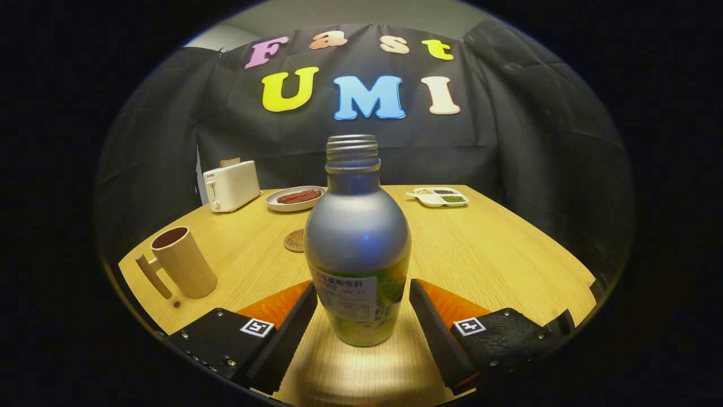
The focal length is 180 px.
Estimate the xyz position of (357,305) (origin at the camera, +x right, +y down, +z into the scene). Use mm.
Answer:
(-5, 66, 99)

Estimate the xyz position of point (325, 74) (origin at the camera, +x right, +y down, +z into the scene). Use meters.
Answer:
(-0.193, -0.751, 0.632)

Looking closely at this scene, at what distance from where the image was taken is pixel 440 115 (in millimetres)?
650

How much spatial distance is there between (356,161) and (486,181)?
2.655 ft

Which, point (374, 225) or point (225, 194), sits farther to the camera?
point (225, 194)

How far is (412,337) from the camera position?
0.140 meters

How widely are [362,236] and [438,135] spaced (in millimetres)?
770

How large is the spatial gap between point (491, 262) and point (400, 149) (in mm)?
633

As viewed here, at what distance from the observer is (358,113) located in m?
0.699

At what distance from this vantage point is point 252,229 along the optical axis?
0.383 metres

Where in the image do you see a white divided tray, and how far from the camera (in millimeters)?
(440,196), 483 millimeters

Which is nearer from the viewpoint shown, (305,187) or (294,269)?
(294,269)

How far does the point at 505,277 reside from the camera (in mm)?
190

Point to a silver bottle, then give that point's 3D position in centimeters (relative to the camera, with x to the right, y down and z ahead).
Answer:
[358,243], at (-0.4, 1.7, 8.6)

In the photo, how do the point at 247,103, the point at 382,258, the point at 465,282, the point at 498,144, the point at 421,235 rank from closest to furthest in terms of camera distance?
the point at 382,258
the point at 465,282
the point at 421,235
the point at 498,144
the point at 247,103

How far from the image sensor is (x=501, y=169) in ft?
1.953

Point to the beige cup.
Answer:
(184, 263)

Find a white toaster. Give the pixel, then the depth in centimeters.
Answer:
(230, 185), 47.2 centimeters

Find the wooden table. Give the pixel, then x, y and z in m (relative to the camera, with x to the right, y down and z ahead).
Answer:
[497, 254], at (0.216, 0.082, 0.240)

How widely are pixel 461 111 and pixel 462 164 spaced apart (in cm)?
28.3

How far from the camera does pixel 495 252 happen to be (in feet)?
0.810

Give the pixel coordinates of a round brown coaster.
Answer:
(294, 239)

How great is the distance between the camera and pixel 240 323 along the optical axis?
2.42 inches
